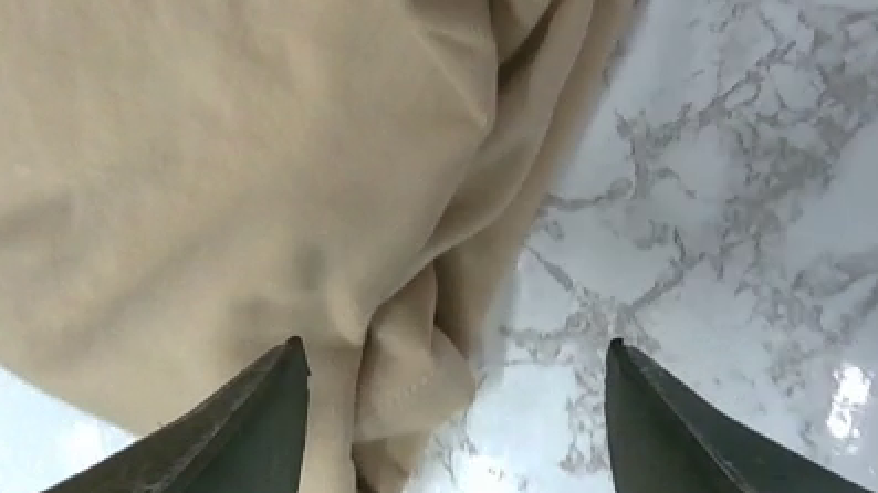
> Please report the left/right offset of the tan fabric at (191, 32) from the gripper.
Left 5.0 cm.
> Looking down the gripper's axis, how far ahead of the tips is the tan fabric at (191, 32)?
About 5.7 cm.
